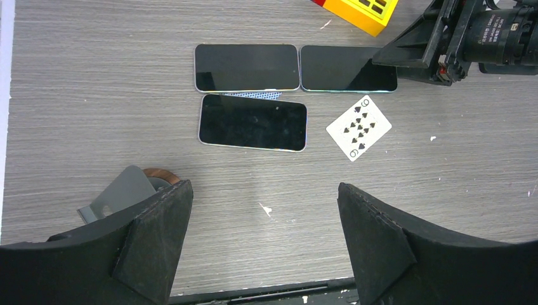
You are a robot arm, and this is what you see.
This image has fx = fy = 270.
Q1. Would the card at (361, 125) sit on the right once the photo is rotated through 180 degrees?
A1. No.

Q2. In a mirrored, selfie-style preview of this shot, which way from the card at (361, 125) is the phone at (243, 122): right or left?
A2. Right.

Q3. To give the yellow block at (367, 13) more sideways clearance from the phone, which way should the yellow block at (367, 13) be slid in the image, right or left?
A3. Right.

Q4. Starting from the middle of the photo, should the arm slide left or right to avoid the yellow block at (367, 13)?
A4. Left.

